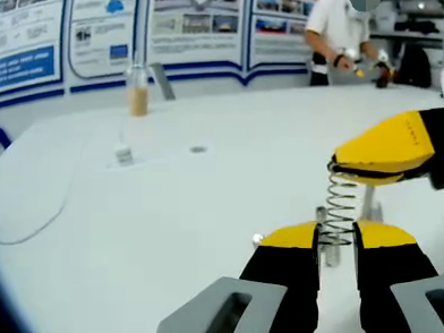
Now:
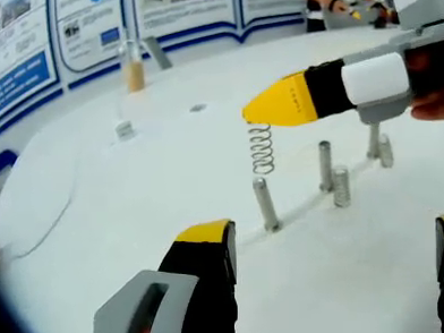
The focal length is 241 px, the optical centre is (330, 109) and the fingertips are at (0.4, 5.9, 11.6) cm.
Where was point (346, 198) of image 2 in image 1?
[337, 258]
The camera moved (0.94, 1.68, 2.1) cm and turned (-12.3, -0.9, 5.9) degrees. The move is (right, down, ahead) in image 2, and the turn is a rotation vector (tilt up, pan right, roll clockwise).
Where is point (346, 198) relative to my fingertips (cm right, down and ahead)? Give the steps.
In image 1: (337, 258)
Lens distortion: too large to triangulate
Depth by eye ≈ 22.9 cm
Right of the camera ≈ 1.6 cm
Down from the camera ≈ 8.9 cm
Offset = (right, down, depth) - fingertips = (1.6, 8.9, 22.9) - (0.4, 5.9, 11.6) = (1.2, 3.0, 11.3) cm
Between the fingers? no
